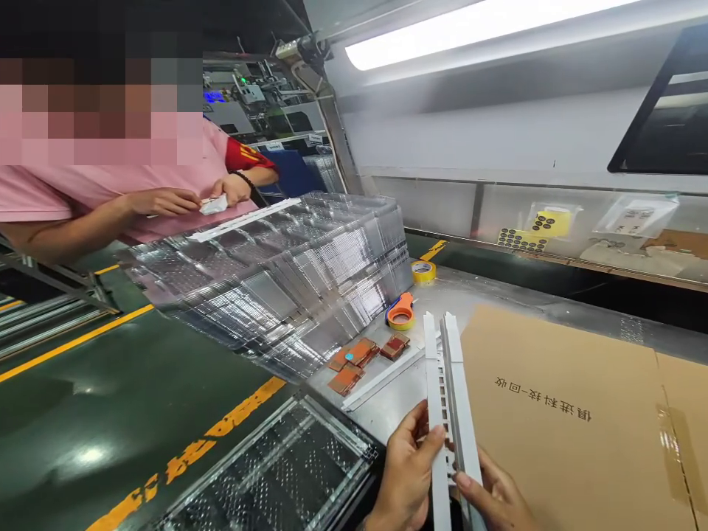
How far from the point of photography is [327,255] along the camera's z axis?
0.535 meters

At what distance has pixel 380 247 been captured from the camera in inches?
25.51

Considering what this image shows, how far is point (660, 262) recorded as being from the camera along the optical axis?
420 millimetres

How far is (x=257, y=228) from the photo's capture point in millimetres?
717

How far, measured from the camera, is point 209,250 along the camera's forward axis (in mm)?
611

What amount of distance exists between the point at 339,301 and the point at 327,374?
282 millimetres

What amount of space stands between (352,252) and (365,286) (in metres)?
0.158

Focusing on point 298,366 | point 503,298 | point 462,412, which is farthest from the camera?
point 503,298

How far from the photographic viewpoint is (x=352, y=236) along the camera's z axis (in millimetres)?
562

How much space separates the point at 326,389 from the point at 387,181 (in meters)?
0.850

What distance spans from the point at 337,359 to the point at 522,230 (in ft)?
2.337

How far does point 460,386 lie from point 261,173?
0.894m

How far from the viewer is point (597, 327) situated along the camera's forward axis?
1.794 feet

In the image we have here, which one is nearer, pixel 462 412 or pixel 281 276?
pixel 462 412

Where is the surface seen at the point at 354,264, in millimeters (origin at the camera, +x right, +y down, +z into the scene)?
(5, -3, 606)

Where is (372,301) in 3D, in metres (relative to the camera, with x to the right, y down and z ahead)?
(0.084, 0.202, 1.004)

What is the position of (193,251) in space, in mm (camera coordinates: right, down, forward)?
(-353, -42, 621)

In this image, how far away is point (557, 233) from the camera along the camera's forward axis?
51.7 centimetres

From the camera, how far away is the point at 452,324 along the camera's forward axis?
341 mm

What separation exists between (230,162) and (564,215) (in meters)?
0.972

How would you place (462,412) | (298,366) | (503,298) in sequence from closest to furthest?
(462,412), (298,366), (503,298)

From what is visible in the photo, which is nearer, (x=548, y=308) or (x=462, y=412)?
(x=462, y=412)

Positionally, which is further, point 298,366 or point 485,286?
point 485,286
